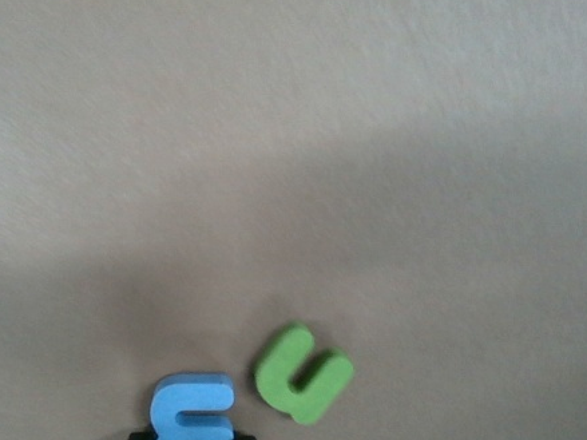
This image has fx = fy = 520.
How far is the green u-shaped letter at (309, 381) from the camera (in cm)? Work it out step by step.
Real size: about 2.6 cm
Edge pixels: (264, 348), (335, 400)
Size in the image = sqrt((335 - 264)^2 + (400 - 348)^2) = 88 px
Depth = focal length * real size / size in the image = 520 * 2.6 / 88 = 15.4 cm
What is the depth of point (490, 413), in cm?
15.9
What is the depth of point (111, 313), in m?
0.152
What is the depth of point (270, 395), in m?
0.149
